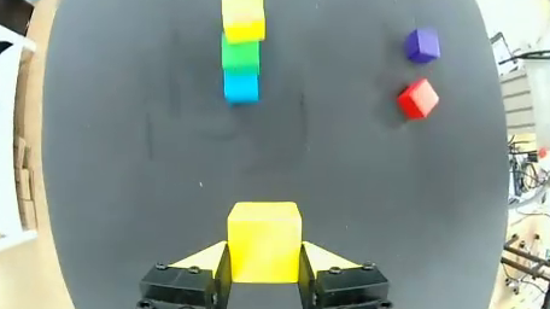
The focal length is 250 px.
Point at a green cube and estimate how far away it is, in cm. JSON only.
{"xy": [240, 56], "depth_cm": 19.6}
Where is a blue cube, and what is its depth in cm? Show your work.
Pixel: (240, 86)
Edge pixels: (224, 88), (258, 88)
Apparent size = 258 - 224 = 34 px
Actual size ≈ 3.1 cm
Depth = focal length * actual size / apparent size = 250 * 3.1 / 34 = 22.8 cm
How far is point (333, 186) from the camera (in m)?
0.252
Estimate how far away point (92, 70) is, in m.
0.255
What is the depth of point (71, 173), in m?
0.252
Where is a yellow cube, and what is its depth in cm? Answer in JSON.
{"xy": [253, 263], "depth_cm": 9.7}
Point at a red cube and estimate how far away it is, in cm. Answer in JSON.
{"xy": [416, 101], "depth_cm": 22.3}
